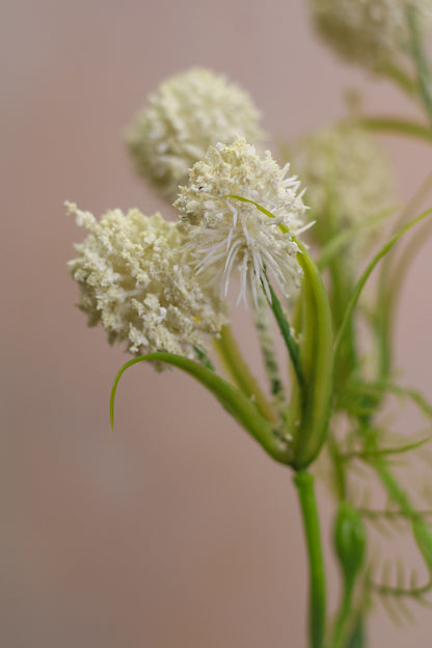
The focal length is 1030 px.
Question: Jaw opening for the curved green stem at 241,372? Tell me briefly.
Answer: Probably around 5 millimeters.

Question: How wide must the gripper open to fit around the creamy white floret at 241,219? Tell me briefly.
Answer: That'd be about 35 millimeters.

Question: Determine the distance from the creamy white floret at 241,219 to the curved green stem at 241,372. Tell me briefly.
Answer: Close to 61 millimeters.

Question: For my lab report, what is the width of the green stem at 268,351? Tell me briefly.
Answer: 3 millimeters wide.

